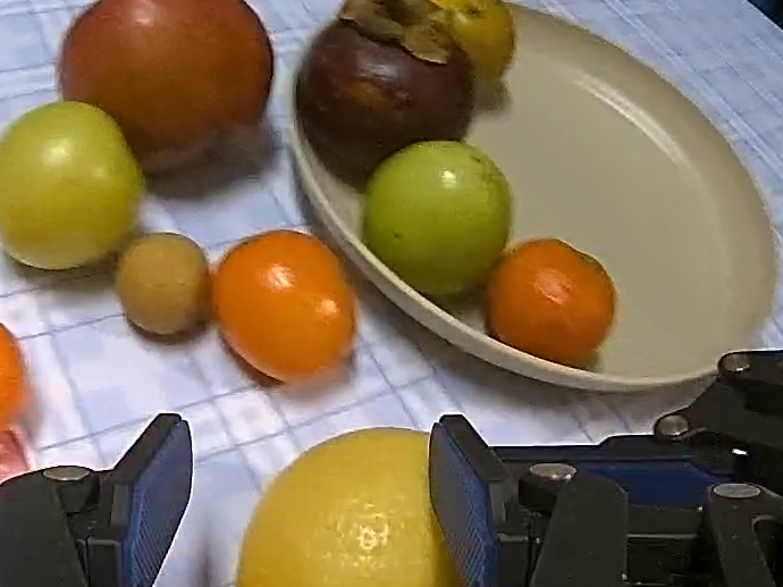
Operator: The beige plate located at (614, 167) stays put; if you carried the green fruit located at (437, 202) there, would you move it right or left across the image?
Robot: right
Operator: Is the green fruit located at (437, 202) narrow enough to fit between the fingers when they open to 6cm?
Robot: yes
